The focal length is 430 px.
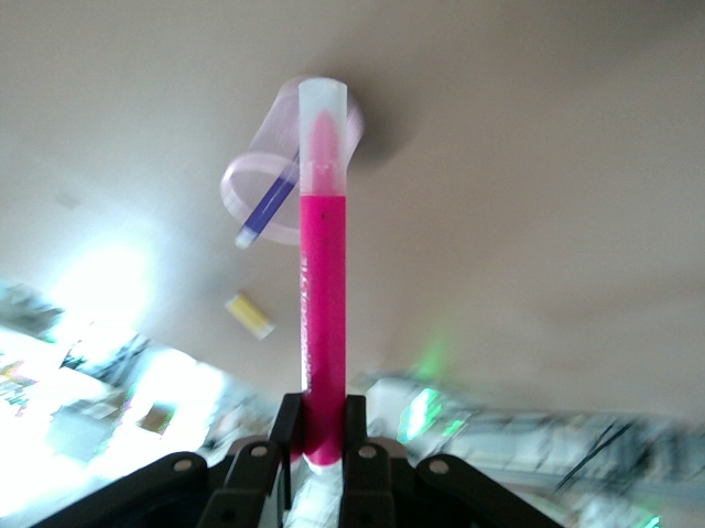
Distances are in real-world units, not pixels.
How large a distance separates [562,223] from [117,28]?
42.9 centimetres

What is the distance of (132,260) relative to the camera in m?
0.788

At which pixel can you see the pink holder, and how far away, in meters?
(275, 165), 0.316 meters

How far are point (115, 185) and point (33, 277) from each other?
0.738 meters

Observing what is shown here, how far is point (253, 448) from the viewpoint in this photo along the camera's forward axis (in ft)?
0.389

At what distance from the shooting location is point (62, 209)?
691 millimetres

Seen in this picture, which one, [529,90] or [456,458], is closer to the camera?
[456,458]

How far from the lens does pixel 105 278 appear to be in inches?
36.64

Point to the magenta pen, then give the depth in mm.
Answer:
(322, 288), 139 mm

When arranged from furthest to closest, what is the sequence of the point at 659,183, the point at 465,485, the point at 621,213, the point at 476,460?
the point at 476,460 > the point at 621,213 > the point at 659,183 > the point at 465,485

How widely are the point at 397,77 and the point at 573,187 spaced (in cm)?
17.6

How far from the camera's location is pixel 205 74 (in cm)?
36.9

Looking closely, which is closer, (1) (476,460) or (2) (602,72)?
(2) (602,72)

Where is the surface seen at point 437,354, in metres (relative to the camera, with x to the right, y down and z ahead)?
(0.144, 0.156, 0.744)

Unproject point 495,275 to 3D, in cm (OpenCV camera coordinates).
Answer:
(16.3, 1.1, 49.8)

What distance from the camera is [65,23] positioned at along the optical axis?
36.7cm

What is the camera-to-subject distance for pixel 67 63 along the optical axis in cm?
40.6

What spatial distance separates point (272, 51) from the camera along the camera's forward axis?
0.331 m

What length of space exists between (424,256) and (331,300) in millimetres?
383
